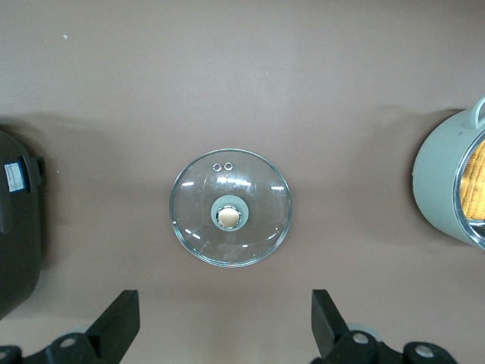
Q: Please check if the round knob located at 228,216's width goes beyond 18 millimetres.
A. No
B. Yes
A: B. Yes
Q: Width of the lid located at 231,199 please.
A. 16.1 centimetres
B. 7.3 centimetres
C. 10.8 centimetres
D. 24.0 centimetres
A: D. 24.0 centimetres
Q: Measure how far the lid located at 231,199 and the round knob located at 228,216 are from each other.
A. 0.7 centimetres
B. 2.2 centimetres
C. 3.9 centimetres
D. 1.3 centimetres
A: C. 3.9 centimetres
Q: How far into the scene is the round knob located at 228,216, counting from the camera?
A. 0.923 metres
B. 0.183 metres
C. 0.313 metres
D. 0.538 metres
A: D. 0.538 metres
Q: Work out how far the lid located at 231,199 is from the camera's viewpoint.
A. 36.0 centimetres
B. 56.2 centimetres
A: B. 56.2 centimetres
